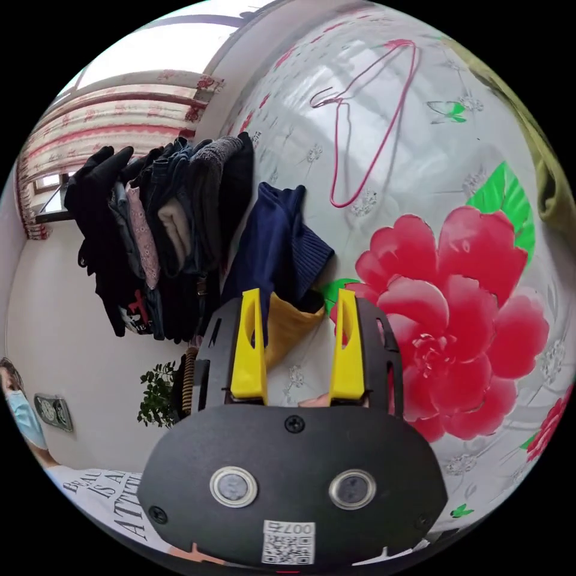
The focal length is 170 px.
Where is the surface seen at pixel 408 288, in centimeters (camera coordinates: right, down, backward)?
(9.4, -0.4, -11.3)

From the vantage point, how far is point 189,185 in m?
0.282

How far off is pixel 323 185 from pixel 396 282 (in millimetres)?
153

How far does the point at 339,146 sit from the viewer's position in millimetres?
164

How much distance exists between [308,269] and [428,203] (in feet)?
0.458

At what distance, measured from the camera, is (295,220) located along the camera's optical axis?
0.706ft

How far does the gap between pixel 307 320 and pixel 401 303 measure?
9.6cm

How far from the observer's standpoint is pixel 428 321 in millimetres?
100

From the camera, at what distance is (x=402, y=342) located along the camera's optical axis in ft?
0.378

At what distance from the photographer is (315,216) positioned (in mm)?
199

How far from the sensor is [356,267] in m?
0.153

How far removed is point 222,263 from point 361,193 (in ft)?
1.574

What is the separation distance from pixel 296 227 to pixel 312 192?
5.4 centimetres

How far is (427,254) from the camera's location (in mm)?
101

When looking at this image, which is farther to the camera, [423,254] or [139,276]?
[139,276]

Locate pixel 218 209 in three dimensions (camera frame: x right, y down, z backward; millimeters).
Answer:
(-169, -203, -353)

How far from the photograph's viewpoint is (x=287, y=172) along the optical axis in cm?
25.2

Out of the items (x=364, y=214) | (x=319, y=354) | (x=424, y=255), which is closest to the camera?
(x=424, y=255)

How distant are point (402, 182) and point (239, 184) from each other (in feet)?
1.143

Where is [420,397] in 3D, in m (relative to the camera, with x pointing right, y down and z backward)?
(0.105, 0.083, -0.095)

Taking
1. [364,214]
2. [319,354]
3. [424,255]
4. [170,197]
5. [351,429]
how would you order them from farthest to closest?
[170,197]
[319,354]
[364,214]
[424,255]
[351,429]

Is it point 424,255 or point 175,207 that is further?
point 175,207

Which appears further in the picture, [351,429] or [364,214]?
[364,214]
